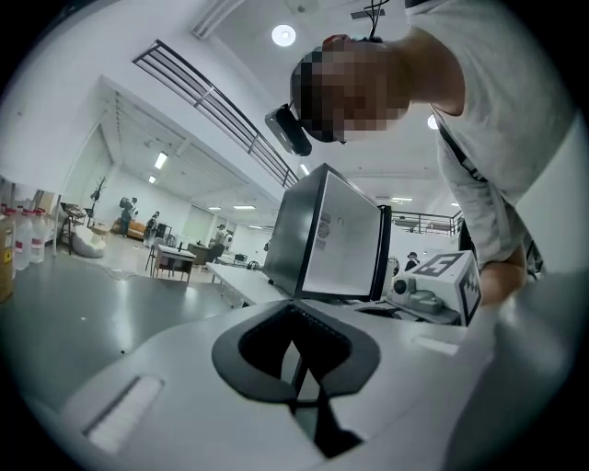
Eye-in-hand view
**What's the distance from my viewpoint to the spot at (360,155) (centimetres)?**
532.1 centimetres

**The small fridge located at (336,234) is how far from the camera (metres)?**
0.764 metres

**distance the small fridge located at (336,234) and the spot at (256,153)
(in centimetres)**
344.8 centimetres

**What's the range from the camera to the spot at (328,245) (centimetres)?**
72.9 centimetres

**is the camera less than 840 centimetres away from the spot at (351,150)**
yes

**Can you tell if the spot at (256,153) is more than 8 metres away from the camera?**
no

